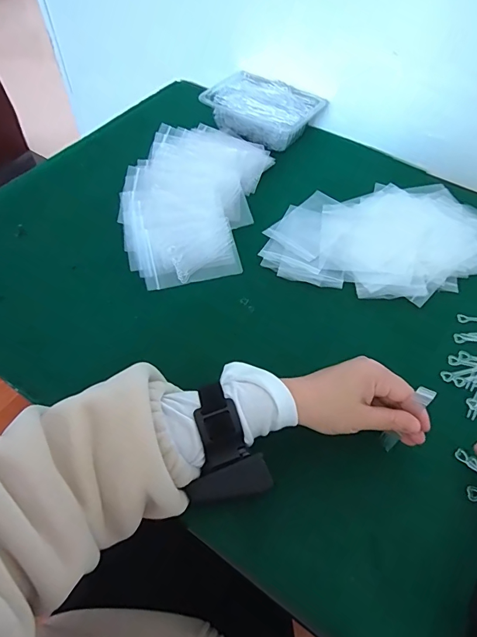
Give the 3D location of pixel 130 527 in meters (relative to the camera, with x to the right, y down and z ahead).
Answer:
(-0.084, 0.163, 0.317)

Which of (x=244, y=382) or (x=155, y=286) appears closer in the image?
(x=244, y=382)

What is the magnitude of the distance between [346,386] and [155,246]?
11.58 inches

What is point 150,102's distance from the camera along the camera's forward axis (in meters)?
0.739

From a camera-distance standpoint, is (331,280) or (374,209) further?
(374,209)

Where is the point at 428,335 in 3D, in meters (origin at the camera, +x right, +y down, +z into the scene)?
(0.223, 0.020, 0.477)

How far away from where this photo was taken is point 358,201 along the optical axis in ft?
1.905

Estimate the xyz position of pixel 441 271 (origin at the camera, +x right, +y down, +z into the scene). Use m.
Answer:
(0.247, -0.057, 0.495)

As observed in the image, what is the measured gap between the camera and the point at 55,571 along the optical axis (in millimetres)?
269

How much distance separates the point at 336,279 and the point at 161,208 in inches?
9.59

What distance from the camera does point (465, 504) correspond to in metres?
0.363

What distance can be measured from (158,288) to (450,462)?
361 mm

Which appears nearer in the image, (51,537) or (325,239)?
(51,537)

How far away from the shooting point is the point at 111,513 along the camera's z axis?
0.307 meters

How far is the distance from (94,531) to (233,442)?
0.125 metres

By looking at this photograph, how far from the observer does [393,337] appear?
49.5 cm

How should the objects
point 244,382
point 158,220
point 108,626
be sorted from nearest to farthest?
point 244,382 → point 108,626 → point 158,220

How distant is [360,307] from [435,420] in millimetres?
156

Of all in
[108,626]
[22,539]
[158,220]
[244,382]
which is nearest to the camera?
[22,539]

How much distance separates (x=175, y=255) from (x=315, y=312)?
189 mm

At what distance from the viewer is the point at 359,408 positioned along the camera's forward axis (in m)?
0.347

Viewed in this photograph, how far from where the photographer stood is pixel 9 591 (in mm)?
235

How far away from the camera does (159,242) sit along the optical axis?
1.677ft
